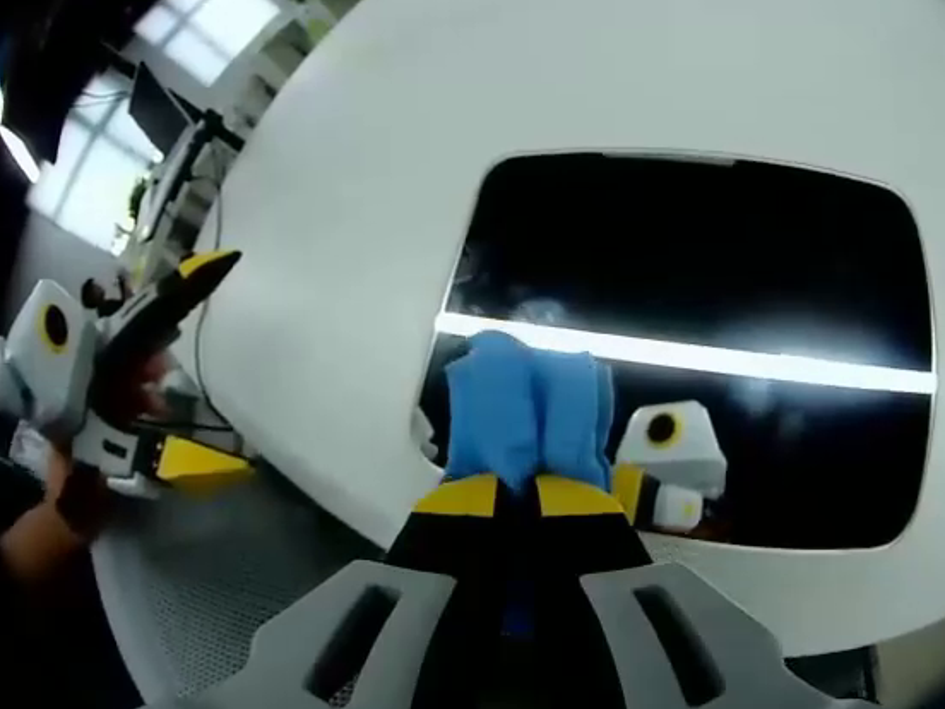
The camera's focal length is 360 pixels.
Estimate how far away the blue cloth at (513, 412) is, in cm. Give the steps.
Real size ≈ 5.3 cm
Edges: (451, 412), (612, 412)
Apparent size = 612 - 451 = 161 px
Distance from the camera = focal length * real size / apparent size = 360 * 5.3 / 161 = 11.9 cm
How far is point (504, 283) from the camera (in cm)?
16.2
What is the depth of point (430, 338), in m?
0.178
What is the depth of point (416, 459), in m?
0.161
